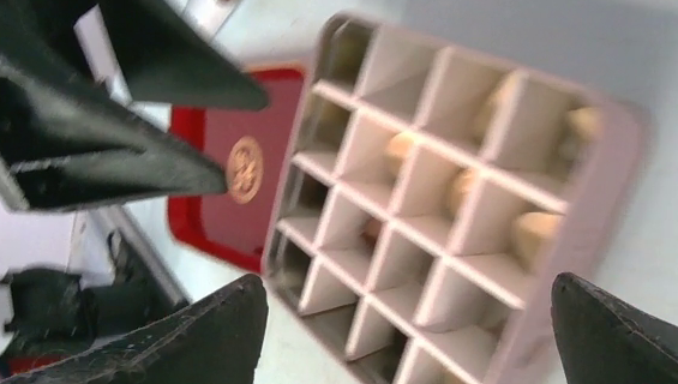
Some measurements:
- Calculate the distance from the surface at (651, 19) to the surface at (39, 105).
- roughly 25.6 centimeters
- What is the distance between the camera and the surface at (677, 19)?
- roughly 20.9 centimeters
- In the actual world, the surface at (545, 234) is how far from the surface at (677, 19)?
- roughly 10.9 centimeters
- Say how far the surface at (297, 106) is from the surface at (391, 51).
- roughly 14.6 centimeters
- So how far away from us is the surface at (39, 105) in this picture?
- roughly 21.4 centimeters
